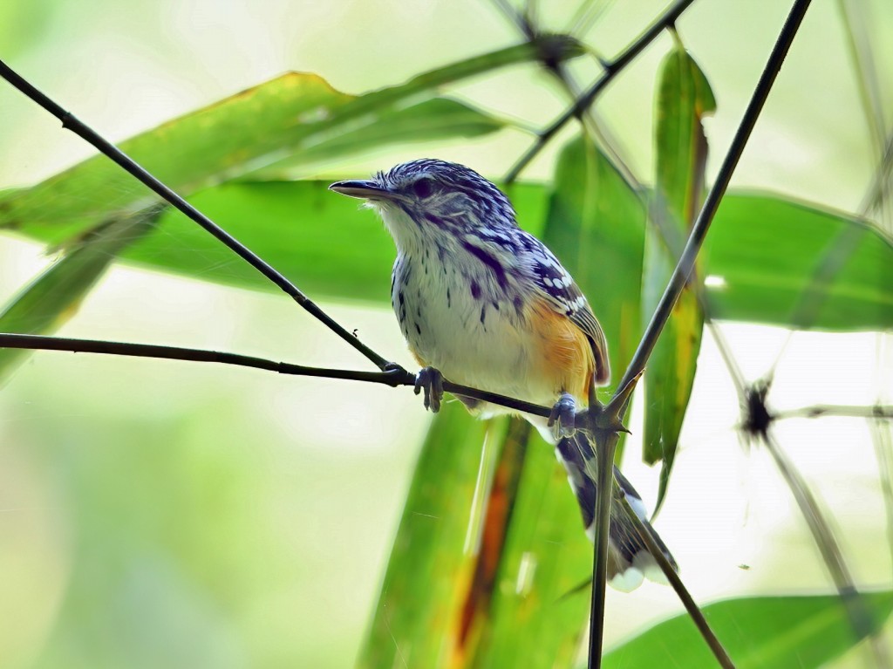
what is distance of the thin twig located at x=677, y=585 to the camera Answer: 22.2cm.
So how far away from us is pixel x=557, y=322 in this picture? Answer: 26.0cm.
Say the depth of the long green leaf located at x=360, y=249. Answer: 27.6cm.
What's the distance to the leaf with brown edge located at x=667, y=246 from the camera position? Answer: 23.4cm.
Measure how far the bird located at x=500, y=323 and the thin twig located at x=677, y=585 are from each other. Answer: 6.4cm.
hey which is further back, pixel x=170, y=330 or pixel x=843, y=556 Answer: Pixel x=170, y=330.
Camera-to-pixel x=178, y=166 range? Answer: 25.0cm.
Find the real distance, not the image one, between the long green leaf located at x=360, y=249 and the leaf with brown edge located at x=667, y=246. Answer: 7.0cm.
